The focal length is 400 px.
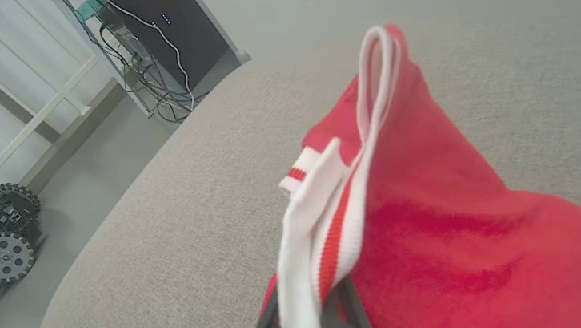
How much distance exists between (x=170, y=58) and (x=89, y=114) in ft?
2.302

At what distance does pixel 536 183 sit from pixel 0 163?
7.320 feet

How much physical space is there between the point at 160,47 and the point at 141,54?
0.082 m

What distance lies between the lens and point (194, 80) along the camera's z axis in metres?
1.650

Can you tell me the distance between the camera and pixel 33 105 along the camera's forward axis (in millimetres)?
2031

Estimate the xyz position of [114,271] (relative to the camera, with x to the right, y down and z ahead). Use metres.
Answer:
(-0.192, 0.117, 0.425)

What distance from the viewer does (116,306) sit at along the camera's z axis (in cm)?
37.1

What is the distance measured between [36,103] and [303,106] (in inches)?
81.02

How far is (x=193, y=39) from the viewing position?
164.8cm

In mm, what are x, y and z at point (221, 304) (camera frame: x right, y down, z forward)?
(-51, 101, 274)

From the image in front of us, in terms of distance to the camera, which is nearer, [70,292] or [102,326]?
[102,326]

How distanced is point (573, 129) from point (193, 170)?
0.380 metres

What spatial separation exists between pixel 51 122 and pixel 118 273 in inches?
77.02

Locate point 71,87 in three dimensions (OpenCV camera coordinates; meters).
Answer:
(-1.081, -0.370, 2.087)

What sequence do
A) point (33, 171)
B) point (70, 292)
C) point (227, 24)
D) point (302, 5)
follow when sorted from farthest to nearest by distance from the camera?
point (33, 171)
point (227, 24)
point (302, 5)
point (70, 292)

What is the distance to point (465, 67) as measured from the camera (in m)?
0.304

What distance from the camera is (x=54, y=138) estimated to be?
2.068 metres

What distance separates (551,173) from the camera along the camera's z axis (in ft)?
0.634

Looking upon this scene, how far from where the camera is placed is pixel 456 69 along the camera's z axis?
1.012 ft

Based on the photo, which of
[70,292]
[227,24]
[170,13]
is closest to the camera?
[70,292]

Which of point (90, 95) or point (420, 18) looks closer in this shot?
point (420, 18)

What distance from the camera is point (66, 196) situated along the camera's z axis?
1.719 m

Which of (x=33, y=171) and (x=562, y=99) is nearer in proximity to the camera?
(x=562, y=99)
